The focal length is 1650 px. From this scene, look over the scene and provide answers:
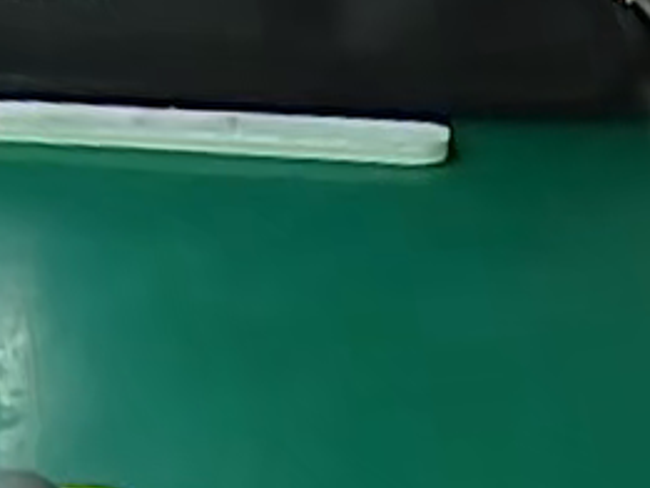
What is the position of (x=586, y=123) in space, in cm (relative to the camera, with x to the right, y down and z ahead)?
(9.4, -4.3, 59.1)

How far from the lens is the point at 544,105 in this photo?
0.581 meters

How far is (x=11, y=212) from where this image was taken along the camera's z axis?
573mm

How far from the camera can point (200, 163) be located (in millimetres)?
569

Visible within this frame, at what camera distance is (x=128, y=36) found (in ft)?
1.914

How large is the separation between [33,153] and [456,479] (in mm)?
229

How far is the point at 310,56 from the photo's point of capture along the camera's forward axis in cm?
58.5

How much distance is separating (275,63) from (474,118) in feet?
0.242

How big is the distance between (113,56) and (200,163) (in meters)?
0.053

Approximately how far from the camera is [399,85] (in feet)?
1.912

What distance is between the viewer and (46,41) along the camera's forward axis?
1.923 ft

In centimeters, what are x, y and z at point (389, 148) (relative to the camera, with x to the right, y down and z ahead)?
(2.2, -3.2, 56.0)

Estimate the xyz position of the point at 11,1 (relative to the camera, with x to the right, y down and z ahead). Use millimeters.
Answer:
(-111, -86, 587)

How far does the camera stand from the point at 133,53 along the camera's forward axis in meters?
0.586

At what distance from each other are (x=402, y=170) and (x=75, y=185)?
11.2 cm

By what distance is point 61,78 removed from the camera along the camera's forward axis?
1.943ft
